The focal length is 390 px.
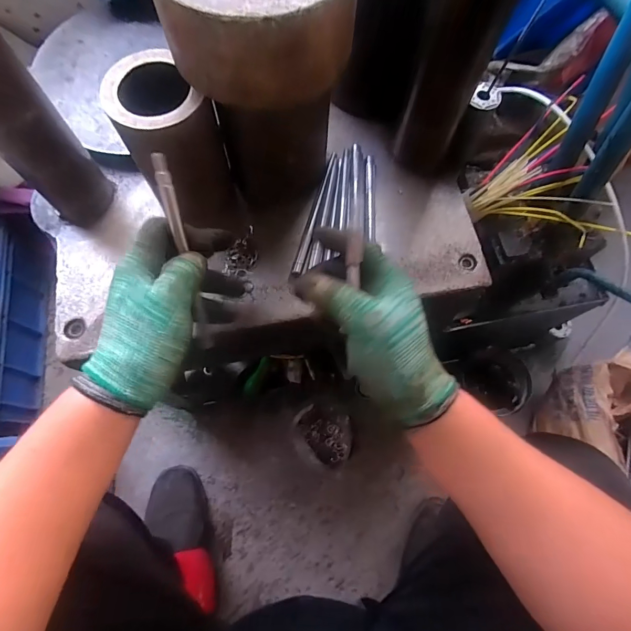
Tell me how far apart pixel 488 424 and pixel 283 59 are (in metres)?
0.302

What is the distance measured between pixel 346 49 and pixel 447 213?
0.721 feet

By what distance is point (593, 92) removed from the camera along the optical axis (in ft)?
1.390

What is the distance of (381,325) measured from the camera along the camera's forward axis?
266mm

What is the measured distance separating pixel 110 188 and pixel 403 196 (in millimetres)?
340

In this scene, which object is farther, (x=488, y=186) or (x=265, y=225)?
(x=488, y=186)

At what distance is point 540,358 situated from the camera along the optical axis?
2.823 feet

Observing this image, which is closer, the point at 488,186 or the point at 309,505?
the point at 488,186

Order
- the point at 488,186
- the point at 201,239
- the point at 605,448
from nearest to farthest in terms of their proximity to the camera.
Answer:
1. the point at 201,239
2. the point at 488,186
3. the point at 605,448

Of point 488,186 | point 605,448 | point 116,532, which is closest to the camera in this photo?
point 116,532

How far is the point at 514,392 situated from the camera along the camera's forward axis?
2.189ft

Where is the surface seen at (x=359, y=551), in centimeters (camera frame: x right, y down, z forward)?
(8.3, 44.6, 74.0)

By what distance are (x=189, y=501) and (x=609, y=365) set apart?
2.590ft

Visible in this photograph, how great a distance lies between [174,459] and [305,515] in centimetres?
27.6

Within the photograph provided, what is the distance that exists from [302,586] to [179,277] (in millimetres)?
684

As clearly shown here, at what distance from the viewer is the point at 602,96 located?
421mm

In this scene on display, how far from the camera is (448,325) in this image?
59.4 cm

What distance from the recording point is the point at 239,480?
0.763 metres

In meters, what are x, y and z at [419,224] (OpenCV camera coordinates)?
(0.121, -0.105, 0.454)

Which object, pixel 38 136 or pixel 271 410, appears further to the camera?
pixel 271 410

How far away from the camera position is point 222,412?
31.90 inches

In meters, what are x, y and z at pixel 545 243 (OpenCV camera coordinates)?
(0.319, -0.100, 0.543)

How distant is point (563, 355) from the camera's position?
2.769 feet
